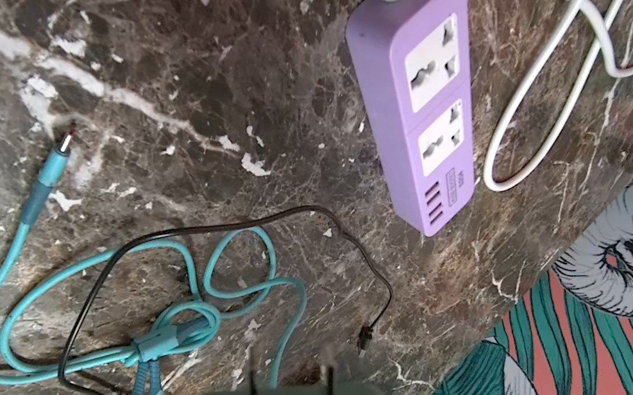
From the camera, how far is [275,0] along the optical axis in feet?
0.63

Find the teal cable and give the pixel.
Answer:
(152, 346)

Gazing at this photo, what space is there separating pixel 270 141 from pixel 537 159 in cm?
31.1

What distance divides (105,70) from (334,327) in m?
0.27

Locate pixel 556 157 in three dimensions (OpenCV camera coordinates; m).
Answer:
(0.245, -0.036, 0.466)

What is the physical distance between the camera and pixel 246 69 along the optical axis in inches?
7.78

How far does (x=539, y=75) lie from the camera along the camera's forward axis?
0.36 metres

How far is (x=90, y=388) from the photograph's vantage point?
22.6 centimetres

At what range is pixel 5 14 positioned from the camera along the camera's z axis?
137 mm

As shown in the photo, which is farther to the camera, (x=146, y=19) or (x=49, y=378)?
(x=49, y=378)

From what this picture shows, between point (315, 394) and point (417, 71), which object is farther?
point (417, 71)

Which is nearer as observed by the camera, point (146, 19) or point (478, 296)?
point (146, 19)

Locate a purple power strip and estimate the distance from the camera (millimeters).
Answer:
(421,95), 232 millimeters

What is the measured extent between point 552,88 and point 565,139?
9.3 cm

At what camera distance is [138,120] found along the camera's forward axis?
6.97 inches

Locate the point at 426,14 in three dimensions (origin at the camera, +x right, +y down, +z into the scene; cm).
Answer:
(4.9, -7.5, 20.7)

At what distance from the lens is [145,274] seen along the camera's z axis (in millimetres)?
215

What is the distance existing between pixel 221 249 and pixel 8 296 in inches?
3.99

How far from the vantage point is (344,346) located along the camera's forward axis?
15.26 inches
